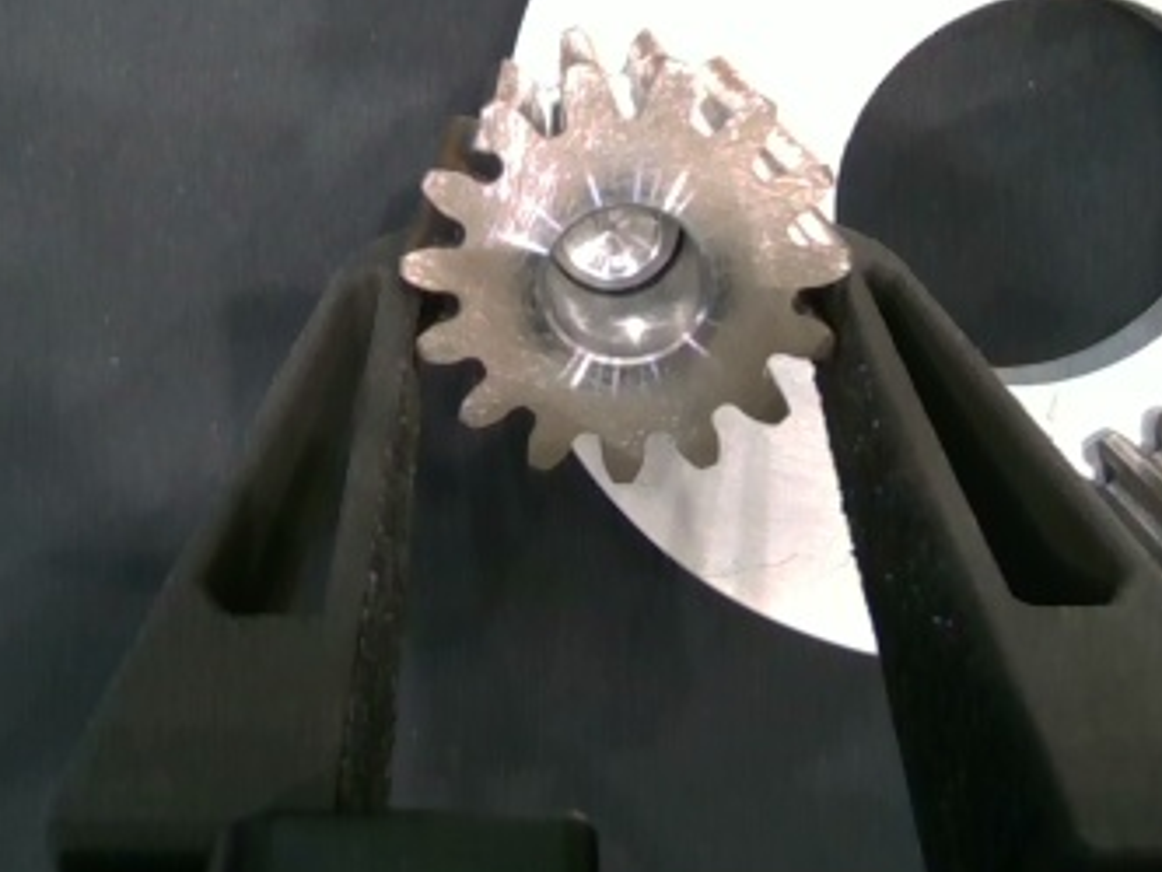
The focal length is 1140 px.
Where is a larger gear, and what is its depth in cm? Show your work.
Position in the image: (649, 243)
Edges: (530, 412), (743, 83)
Span in the image = √((743 - 530)² + (412 - 83)²) = 392 px
Real span ≈ 3.8 cm
Depth = focal length · real span / span in the image = 1140 · 3.8 / 392 = 11.1 cm
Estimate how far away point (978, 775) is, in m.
0.08
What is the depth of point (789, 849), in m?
0.19
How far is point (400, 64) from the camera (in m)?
0.15
